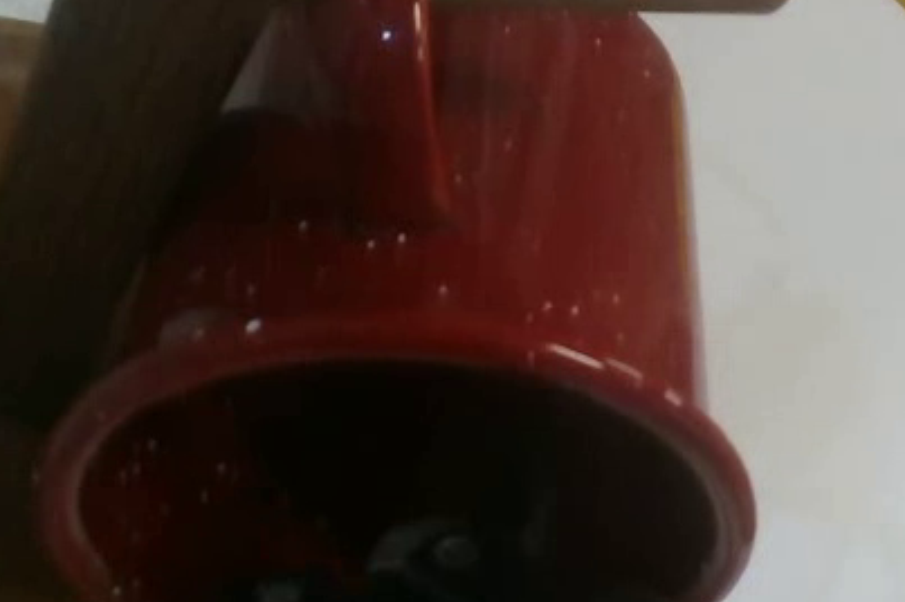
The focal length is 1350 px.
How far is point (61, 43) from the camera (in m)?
0.167
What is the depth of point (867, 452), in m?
0.360
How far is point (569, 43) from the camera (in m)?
0.203
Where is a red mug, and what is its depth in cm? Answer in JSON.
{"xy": [416, 306], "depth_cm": 16.0}
